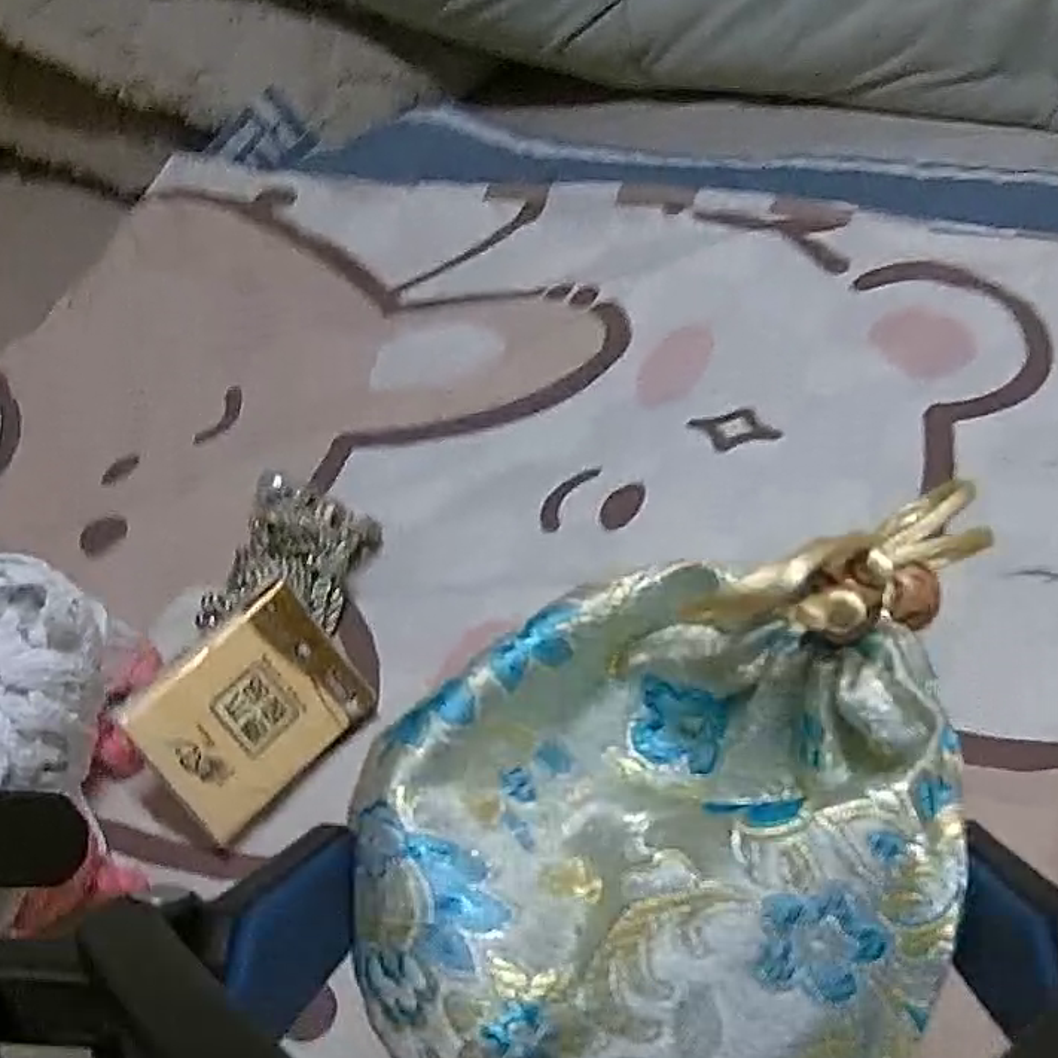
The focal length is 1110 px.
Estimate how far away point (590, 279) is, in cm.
51.5
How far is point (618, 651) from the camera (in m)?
0.125
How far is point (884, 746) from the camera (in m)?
0.119
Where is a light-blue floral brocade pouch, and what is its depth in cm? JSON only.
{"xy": [659, 860], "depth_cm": 11.6}
